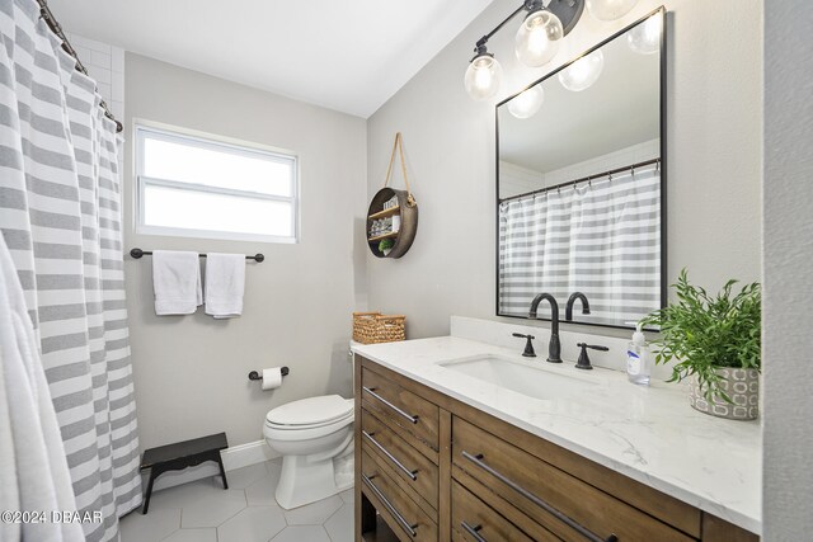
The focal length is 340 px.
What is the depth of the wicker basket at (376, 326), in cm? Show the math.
Edge pixels: (352, 328), (406, 328)
Physical size ≈ 33.9 cm
Size in pixels = 406 − 352 = 54 px
Distance from the camera = focal length × physical size ÷ size in pixels = 340 × 33.9 ÷ 54 = 213.4 cm
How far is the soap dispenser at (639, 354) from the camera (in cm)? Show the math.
Edge pixels: (639, 323), (639, 384)
Physical size ≈ 18.1 cm
Size in pixels = 384 − 323 = 61 px
Distance from the camera = focal length × physical size ÷ size in pixels = 340 × 18.1 ÷ 61 = 100.9 cm
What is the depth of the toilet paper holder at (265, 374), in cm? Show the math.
Edge pixels: (248, 377), (289, 372)
Physical size ≈ 27.7 cm
Size in pixels = √((289 − 248)² + (377 − 372)²) = 41 px
Distance from the camera = focal length × physical size ÷ size in pixels = 340 × 27.7 ÷ 41 = 229.7 cm
